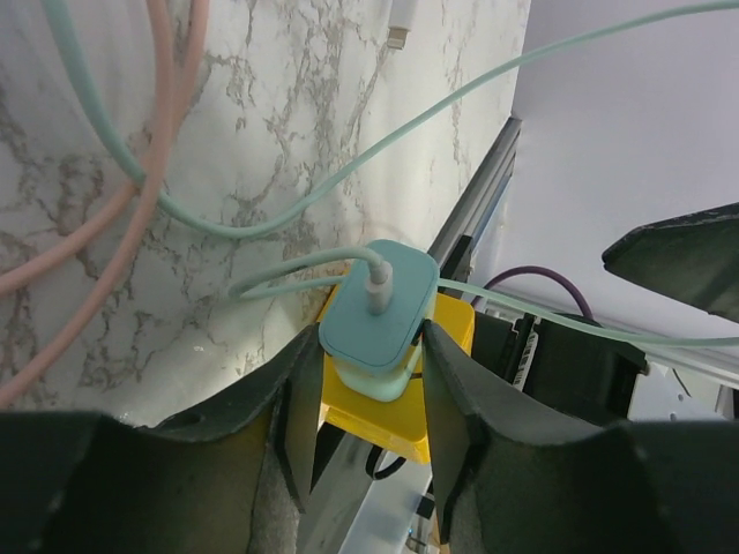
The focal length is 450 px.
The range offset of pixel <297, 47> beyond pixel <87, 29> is 5.1 cm.
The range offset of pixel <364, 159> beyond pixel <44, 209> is 10.2 cm.
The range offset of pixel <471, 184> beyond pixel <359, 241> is 23.1 cm.
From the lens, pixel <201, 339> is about 12.6 cm away.
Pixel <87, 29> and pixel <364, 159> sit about 11.3 cm from each other.
